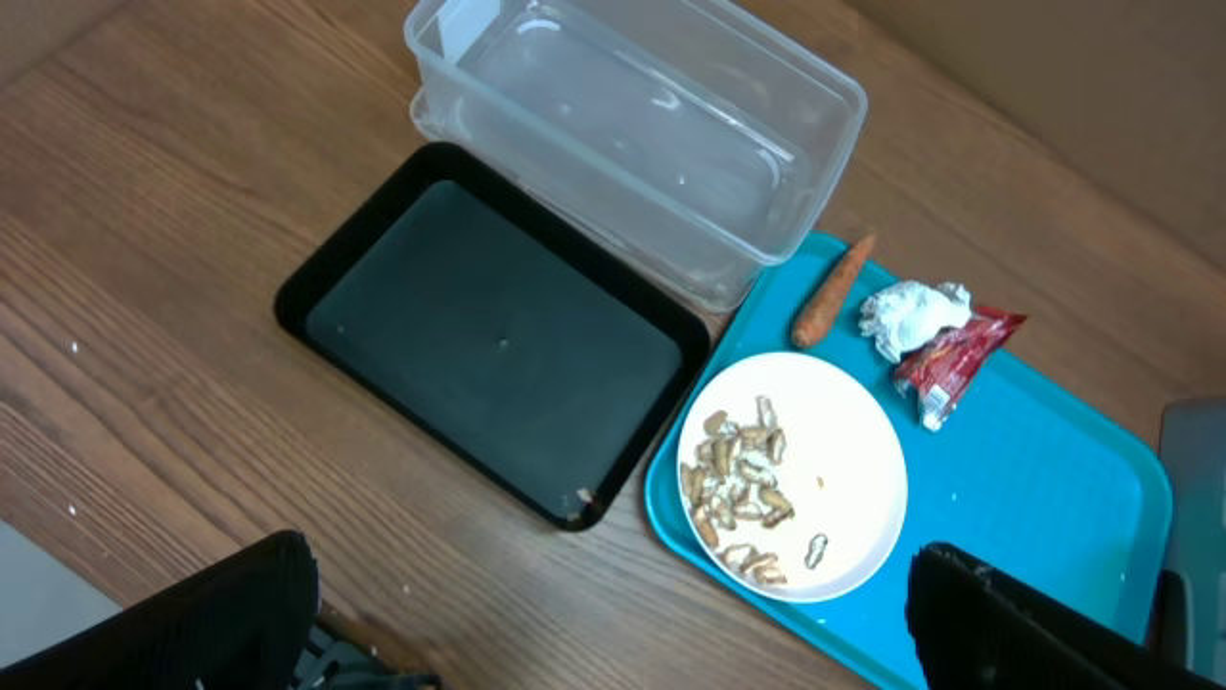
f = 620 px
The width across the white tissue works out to 5.2 centimetres.
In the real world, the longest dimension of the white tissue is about 8.8 centimetres.
